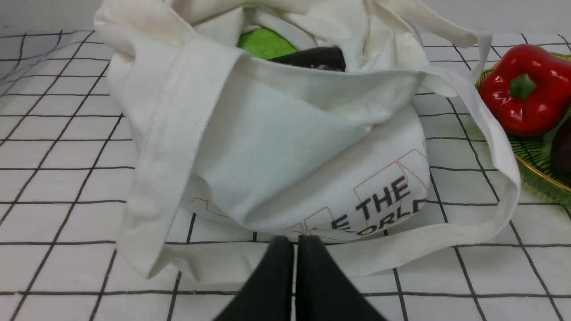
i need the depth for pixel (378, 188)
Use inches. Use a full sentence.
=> Seen from the camera, pixel (378, 188) lies at a depth of 8.5 inches.
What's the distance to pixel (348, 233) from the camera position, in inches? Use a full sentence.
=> In this image, the depth of pixel (348, 233) is roughly 9.1 inches.
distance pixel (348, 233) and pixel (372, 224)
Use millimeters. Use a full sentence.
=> The Euclidean distance from pixel (348, 233) to pixel (372, 224) measures 15 millimeters.
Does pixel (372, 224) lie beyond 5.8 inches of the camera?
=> Yes.
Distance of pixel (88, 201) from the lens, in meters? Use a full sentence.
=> Pixel (88, 201) lies at roughly 0.306 meters from the camera.
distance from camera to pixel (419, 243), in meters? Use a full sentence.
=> From where the picture was taken, pixel (419, 243) is about 0.257 meters away.
